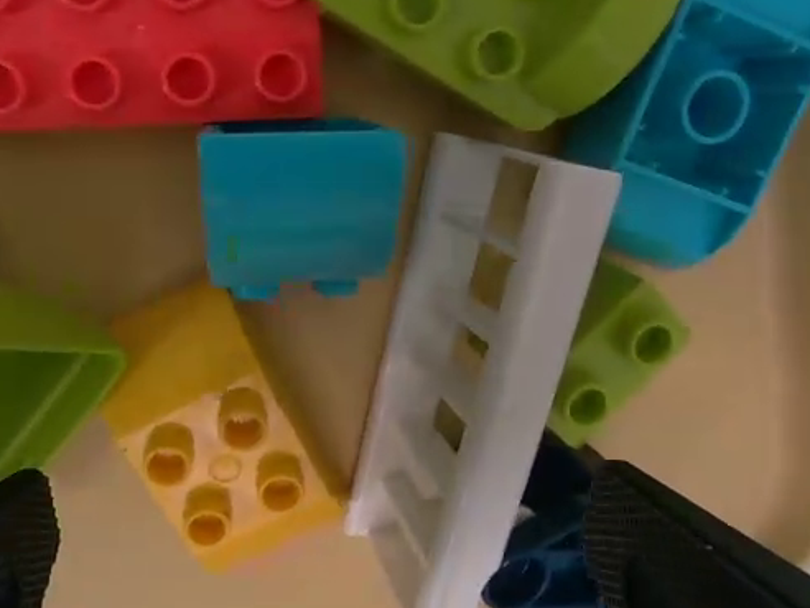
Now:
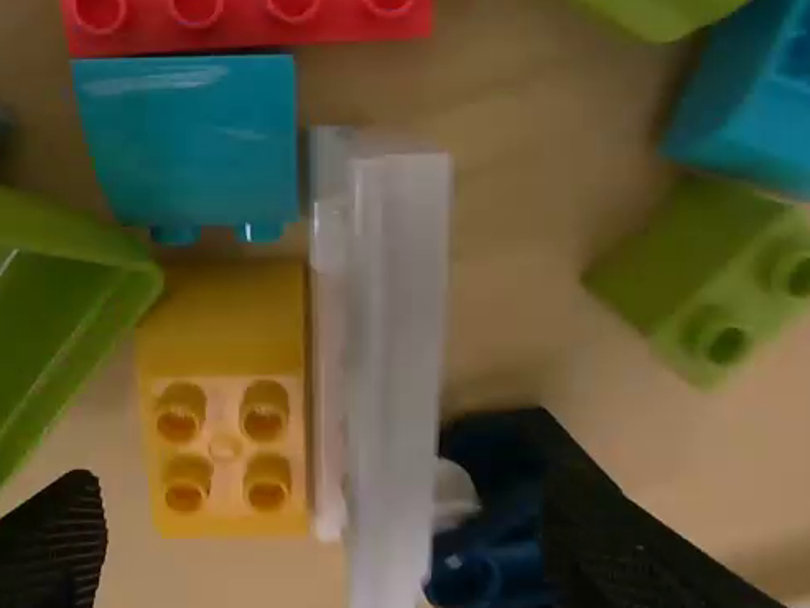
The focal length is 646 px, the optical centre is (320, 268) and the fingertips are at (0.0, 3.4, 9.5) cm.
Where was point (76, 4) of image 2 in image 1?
out of view
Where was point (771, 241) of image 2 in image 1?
[626, 310]
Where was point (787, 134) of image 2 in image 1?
[640, 213]
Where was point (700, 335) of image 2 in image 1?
[567, 395]
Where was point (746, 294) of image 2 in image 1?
[605, 358]
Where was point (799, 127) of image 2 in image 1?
[650, 208]
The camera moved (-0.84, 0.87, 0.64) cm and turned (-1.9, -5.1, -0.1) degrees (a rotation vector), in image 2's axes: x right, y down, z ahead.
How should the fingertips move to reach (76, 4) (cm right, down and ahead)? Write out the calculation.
Same point in image 1: out of view, so can't triangulate
Depth ≈ 10.4 cm
Right of the camera = (x - centre x) · depth / focal length = (76 - 320) · 10.4 / 646 = -3.9 cm
Down from the camera = (y - centre y) · depth / focal length = (4 - 268) · 10.4 / 646 = -4.3 cm
Offset = (right, down, depth) - fingertips = (-3.9, -4.3, 10.4) - (0.0, 3.4, 9.5) = (-3.9, -7.7, 0.9) cm
Would closing now pinch that exact spot? no
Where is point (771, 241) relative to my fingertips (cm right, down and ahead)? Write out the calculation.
Same point in image 1: (626, 310)
Lens distortion: small
Without the rotation = (626, 310) rotated by (1.9, 5.1, 0.1) degrees = (699, 291)
Disparity in x = 699 - 771 = -72 px
Pixels from centre = 699 - 320 = 379 px
Depth = (focal length · move right - pixels from centre · move ahead) / disparity = (646 · (-0.84) - 379 · 0.64) / (-72) = (-542.64 - 242.56) / (-72) = -785.2 / (-72) = 10.9 cm
Right of the camera = (x - centre x) · depth / focal length = (771 - 320) · 10.9 / 646 = 7.6 cm
Down from the camera = (y - centre y) · depth / focal length = (241 - 268) · 10.9 / 646 = -0.5 cm
Offset = (right, down, depth) - fingertips = (7.6, -0.5, 10.9) - (0.0, 3.4, 9.5) = (7.6, -3.9, 1.4) cm
Would closing now pinch that exact spot? no
